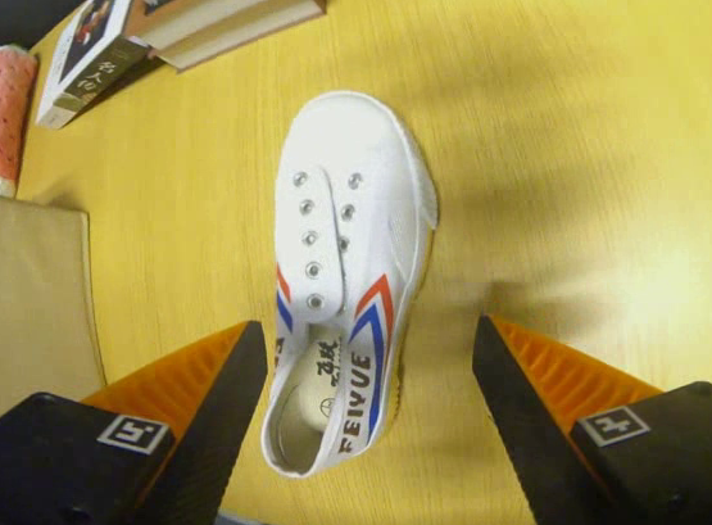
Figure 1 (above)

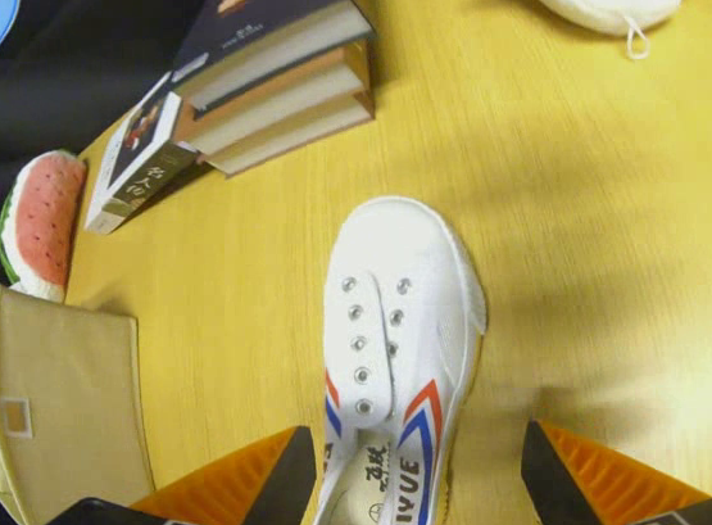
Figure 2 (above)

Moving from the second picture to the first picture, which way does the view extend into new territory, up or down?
Down

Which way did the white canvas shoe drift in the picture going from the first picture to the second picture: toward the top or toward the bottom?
Toward the bottom

